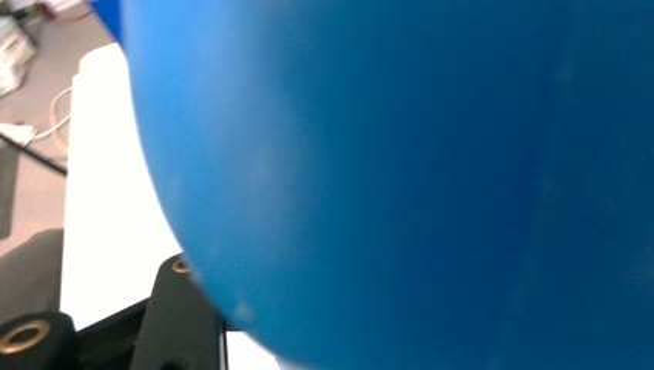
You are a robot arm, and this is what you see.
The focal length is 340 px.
Nearer to camera: the spot at pixel column 99, row 302, or the spot at pixel column 122, row 104?

the spot at pixel column 99, row 302

What's the spatial distance between the spot at pixel column 85, row 238 and the spot at pixel column 77, row 228? I need it in centimeters.

roughly 1.6 centimeters

Tell me how far into the scene the spot at pixel column 85, row 238 sits, measured from the camera. I need it in centimeters.

roughly 31.6 centimeters

Is the spot at pixel column 77, row 228 further away from the camera than the spot at pixel column 43, row 88?

no

